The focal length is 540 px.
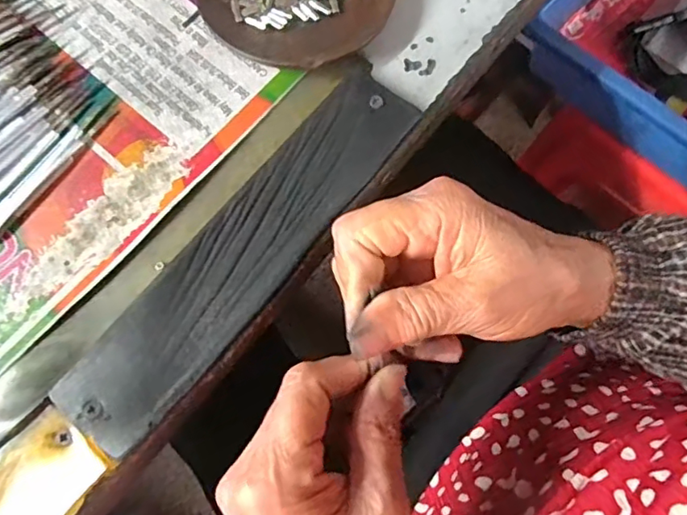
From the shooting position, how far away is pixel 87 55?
329 mm

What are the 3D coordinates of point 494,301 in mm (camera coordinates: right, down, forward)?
(60, 16, 207)

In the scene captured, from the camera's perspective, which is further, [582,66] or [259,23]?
[582,66]

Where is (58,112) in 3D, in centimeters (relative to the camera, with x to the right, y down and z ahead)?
(-15.5, -8.1, 31.4)

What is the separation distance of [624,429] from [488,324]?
12.6 cm

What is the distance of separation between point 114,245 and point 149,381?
7.5 centimetres

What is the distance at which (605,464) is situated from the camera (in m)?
0.252

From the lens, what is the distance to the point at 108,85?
0.323m

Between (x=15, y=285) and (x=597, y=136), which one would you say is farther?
(x=597, y=136)

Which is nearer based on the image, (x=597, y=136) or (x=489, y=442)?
(x=489, y=442)

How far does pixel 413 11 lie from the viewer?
0.320m

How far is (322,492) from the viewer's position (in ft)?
0.654

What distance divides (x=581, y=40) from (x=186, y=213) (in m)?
0.405

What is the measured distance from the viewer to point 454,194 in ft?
0.687

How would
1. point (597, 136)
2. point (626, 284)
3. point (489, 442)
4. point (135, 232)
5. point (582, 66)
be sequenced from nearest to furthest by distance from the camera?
point (626, 284) < point (135, 232) < point (489, 442) < point (582, 66) < point (597, 136)

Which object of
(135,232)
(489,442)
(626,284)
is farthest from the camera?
(489,442)

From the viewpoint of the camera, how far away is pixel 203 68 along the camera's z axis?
32.1cm

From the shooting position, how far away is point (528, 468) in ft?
0.995

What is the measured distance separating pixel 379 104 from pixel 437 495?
247 mm

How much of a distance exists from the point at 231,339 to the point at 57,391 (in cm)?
8.2

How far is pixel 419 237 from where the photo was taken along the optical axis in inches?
8.23

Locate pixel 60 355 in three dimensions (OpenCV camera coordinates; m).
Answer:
(-0.138, 0.047, 0.291)

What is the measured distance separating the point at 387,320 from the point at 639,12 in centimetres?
46.7
